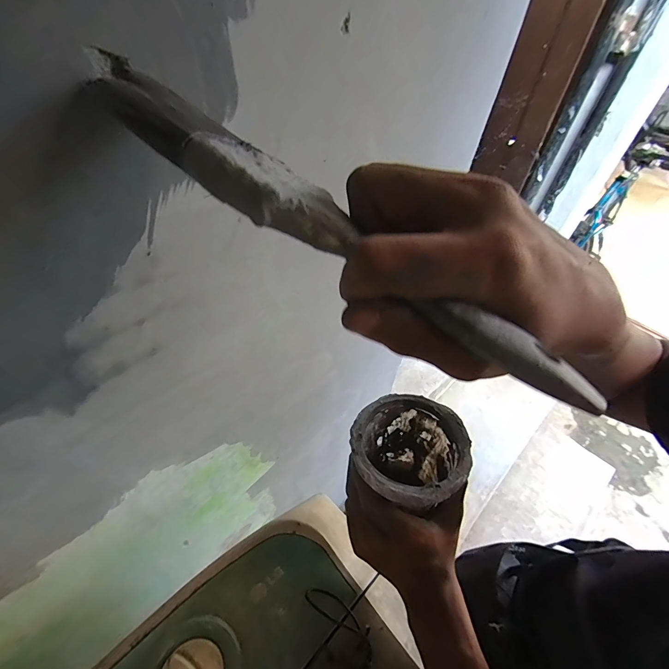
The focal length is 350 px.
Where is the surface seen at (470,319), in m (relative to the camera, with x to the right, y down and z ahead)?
(0.046, -0.005, 0.118)

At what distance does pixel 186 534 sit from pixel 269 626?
0.790 ft

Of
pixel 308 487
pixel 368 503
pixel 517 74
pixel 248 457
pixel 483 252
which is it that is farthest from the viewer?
pixel 517 74

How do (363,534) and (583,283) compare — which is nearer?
(583,283)

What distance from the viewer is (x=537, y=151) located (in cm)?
110.5

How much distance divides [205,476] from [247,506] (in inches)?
7.38

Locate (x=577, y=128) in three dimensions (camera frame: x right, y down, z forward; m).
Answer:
(0.727, -0.616, 1.037)

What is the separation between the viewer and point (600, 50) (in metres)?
0.919

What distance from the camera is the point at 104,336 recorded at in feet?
0.755

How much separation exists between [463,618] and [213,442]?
300 mm

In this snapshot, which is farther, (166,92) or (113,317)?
(113,317)

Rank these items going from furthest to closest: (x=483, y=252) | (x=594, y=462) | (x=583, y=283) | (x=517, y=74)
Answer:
(x=594, y=462) → (x=517, y=74) → (x=583, y=283) → (x=483, y=252)

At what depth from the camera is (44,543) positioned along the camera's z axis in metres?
0.303

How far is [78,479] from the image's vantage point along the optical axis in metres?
0.289

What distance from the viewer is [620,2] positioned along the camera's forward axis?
84.0 cm

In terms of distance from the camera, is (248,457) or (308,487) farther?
(308,487)

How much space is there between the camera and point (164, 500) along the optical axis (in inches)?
15.81

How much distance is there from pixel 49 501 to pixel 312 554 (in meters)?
0.232

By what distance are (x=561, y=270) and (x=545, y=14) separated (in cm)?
123.3

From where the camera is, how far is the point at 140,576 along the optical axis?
470mm

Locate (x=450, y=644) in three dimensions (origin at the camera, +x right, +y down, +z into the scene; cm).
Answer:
(9.5, 25.2, 28.2)

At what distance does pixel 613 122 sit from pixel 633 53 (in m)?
0.169

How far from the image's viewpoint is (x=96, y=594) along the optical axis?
41.5cm
